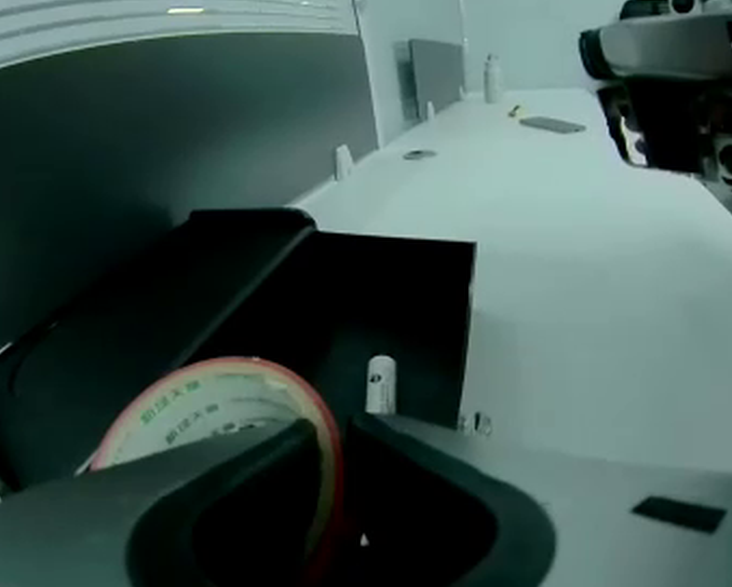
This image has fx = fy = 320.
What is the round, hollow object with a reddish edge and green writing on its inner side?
It is a roll of tape.

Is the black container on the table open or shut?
The black container is open.

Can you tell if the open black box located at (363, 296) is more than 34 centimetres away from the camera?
no

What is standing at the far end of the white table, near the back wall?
A white bottle.

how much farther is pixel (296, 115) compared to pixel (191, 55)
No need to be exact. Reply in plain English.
17 centimetres behind.

